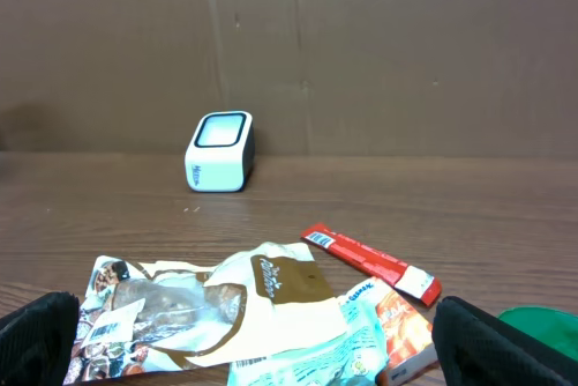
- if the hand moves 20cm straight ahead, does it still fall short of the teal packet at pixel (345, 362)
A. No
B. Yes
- A
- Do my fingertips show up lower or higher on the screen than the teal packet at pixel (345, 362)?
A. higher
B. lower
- A
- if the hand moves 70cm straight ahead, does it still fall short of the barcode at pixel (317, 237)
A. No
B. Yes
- A
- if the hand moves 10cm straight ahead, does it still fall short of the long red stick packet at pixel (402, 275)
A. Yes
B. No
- A
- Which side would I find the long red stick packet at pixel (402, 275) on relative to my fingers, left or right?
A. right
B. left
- A
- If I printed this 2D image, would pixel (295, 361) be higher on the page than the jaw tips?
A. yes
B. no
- B
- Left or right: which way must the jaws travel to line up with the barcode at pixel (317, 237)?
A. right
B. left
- A
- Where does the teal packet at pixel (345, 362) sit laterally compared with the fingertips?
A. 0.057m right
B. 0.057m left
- A
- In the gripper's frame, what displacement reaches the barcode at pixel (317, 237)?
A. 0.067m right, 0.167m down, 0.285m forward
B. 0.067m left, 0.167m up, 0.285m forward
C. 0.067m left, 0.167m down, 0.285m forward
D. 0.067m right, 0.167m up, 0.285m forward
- A
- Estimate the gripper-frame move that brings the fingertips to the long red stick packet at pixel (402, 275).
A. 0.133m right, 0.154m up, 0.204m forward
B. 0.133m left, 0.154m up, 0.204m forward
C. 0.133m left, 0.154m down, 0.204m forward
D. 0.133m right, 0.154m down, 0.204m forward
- D
